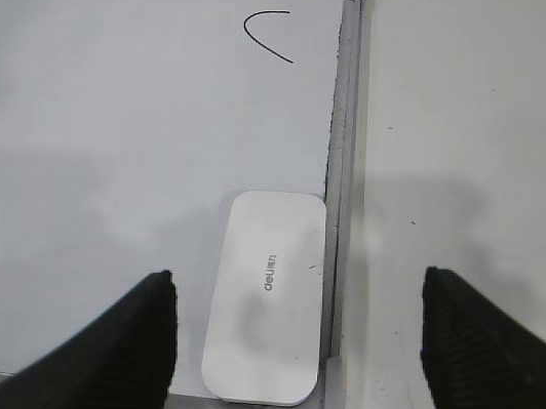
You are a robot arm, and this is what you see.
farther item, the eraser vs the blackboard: The blackboard.
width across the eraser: 6 cm.
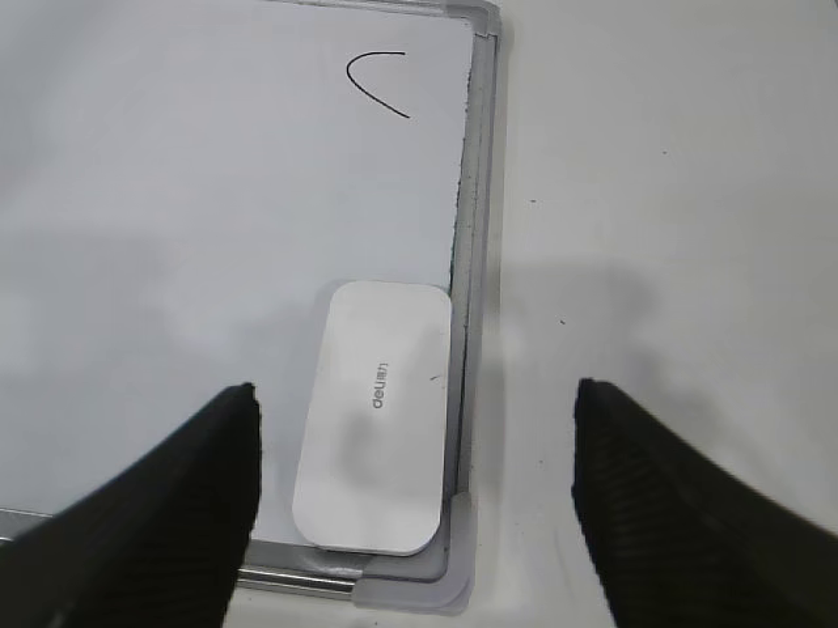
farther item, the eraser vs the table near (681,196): The table.
